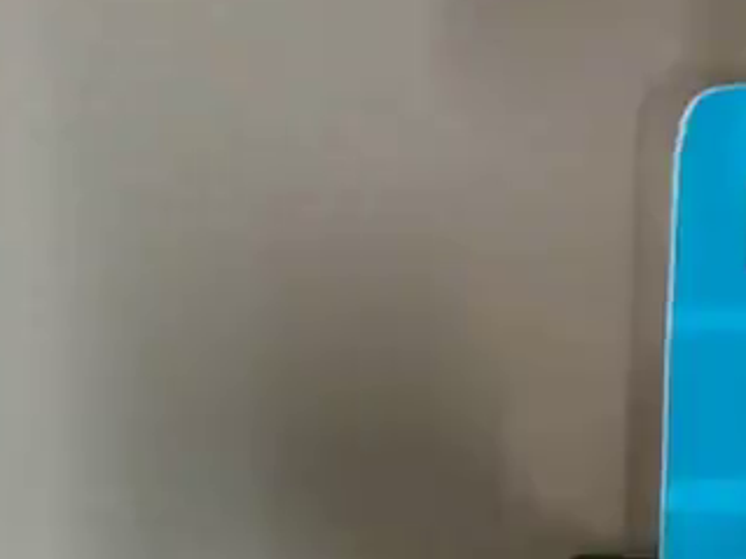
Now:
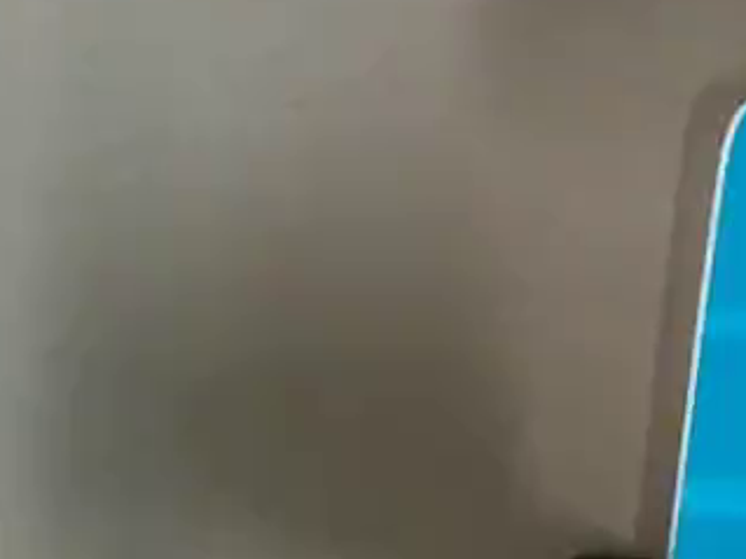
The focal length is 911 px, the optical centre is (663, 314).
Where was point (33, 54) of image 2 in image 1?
[592, 145]
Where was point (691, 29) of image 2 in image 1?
out of view
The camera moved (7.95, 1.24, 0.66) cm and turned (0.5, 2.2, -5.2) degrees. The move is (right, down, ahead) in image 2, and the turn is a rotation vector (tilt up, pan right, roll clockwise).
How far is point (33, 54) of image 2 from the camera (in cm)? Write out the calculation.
Same point in image 1: (592, 145)
Lens distortion: too large to triangulate
Depth by eye ≈ 13.4 cm
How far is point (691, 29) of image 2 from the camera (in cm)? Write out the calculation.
Same point in image 1: out of view, so can't triangulate
Depth by eye ≈ 13.6 cm
